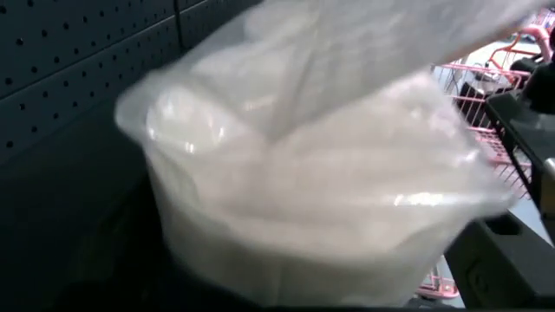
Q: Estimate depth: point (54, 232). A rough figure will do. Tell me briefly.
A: The range from the camera to point (54, 232) is 22 cm.
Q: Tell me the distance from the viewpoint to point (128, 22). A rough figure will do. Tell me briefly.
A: From where the picture was taken, point (128, 22) is about 36 cm away.
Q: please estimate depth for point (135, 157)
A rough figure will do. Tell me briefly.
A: Point (135, 157) lies at roughly 28 cm from the camera.
